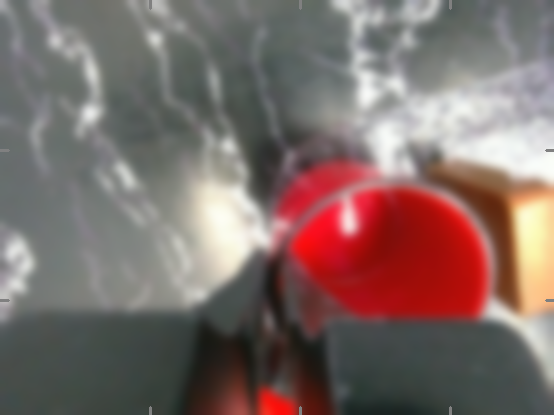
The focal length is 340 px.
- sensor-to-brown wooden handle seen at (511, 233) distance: 136 millimeters.
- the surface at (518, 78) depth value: 194 millimeters.
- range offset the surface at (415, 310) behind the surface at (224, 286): 71 millimeters.
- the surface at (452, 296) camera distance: 151 millimeters.
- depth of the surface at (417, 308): 166 millimeters.
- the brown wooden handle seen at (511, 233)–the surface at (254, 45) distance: 155 millimeters.
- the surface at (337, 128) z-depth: 199 millimeters.
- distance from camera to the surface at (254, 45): 185 millimeters.
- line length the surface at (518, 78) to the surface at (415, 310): 148 millimeters.
